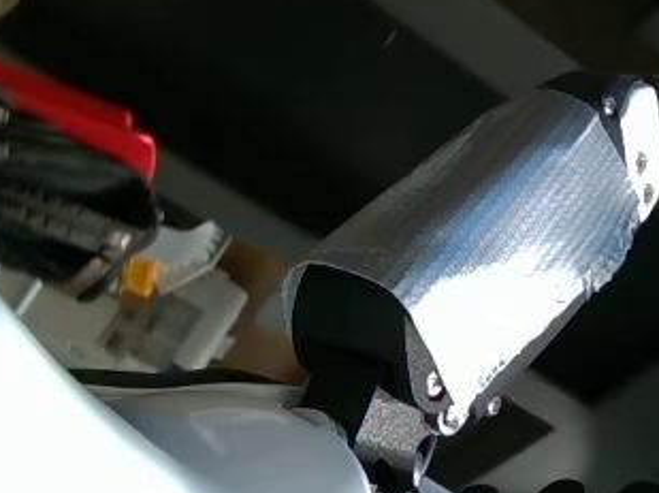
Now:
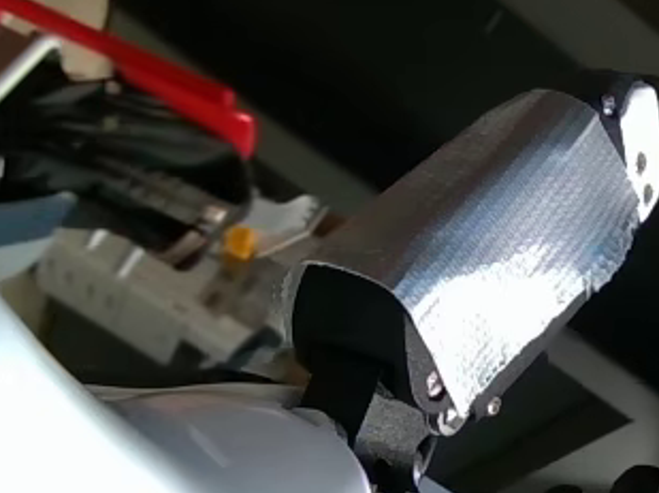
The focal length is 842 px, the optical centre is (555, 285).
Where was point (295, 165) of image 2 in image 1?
[191, 193]
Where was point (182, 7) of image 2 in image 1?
[63, 38]
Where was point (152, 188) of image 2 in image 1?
[51, 217]
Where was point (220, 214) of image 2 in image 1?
[125, 240]
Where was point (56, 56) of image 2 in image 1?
out of view
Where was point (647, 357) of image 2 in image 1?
[564, 363]
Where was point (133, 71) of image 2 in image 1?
[23, 97]
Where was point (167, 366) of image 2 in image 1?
hidden
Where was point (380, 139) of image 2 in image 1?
[282, 164]
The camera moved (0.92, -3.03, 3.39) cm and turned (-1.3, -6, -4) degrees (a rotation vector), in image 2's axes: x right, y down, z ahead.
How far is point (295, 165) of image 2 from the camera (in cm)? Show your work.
Same point in image 1: (191, 193)
Lens distortion: small
With the camera's turn undone = (191, 193) rotated by (1.3, 6, 4) degrees = (298, 156)
Disparity in y = 156 − 165 = -9 px, too small to triangulate
Estimated depth ≈ 306.7 cm
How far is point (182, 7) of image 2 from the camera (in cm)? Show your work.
Same point in image 1: (63, 38)
Lens distortion: small
With the camera's turn undone = (63, 38) rotated by (1.3, 6, 4) degrees = (190, 1)
Disparity in x = 190 − 182 = 8 px, too small to triangulate
Estimated depth ≈ 300.8 cm
